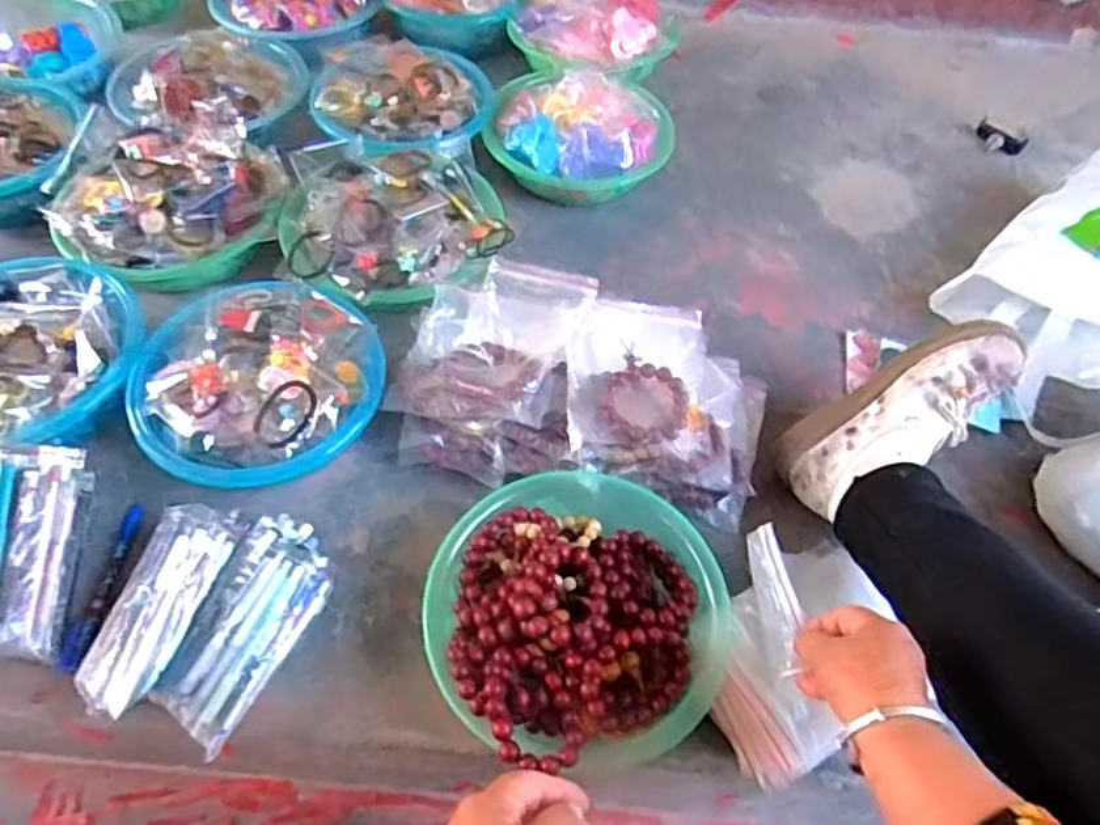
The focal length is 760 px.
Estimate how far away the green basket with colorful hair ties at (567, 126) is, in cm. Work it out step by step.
Edge pixels: (482, 137), (676, 137)
True size: about 24.9 cm
Size in pixels = 676 - 482 = 194 px
Depth = focal length * true size / size in pixels = 760 * 24.9 / 194 = 97.5 cm
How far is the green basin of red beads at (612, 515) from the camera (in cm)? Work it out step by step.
Edge pixels: (421, 623), (736, 623)
True size: about 25.8 cm
Size in pixels = 736 - 421 = 315 px
Depth = focal length * true size / size in pixels = 760 * 25.8 / 315 = 62.2 cm
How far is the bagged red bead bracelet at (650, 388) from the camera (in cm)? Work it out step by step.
Edge pixels: (567, 388), (733, 388)
True size: about 15.8 cm
Size in pixels = 733 - 567 = 166 px
Depth = focal length * true size / size in pixels = 760 * 15.8 / 166 = 72.3 cm
